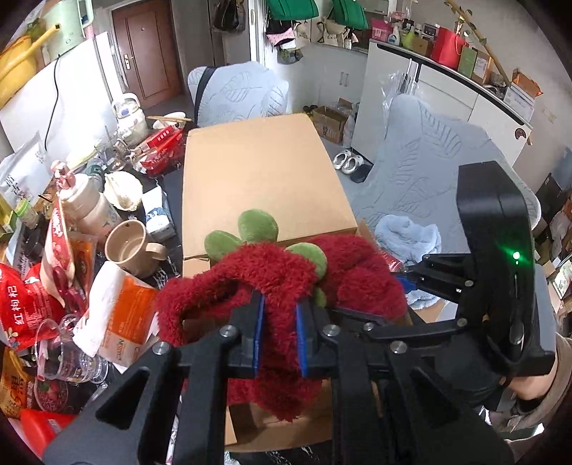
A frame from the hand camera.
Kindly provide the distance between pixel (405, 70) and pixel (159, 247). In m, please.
1.537m.
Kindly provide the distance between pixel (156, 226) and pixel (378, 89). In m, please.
1.552m.
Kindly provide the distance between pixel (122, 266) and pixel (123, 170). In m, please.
0.382m.
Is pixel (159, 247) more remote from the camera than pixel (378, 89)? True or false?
False.
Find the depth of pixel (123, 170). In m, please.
0.498m.
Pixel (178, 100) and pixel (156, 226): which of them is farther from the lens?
Pixel (178, 100).
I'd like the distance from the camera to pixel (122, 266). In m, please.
0.271m.
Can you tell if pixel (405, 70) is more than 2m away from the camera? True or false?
False.
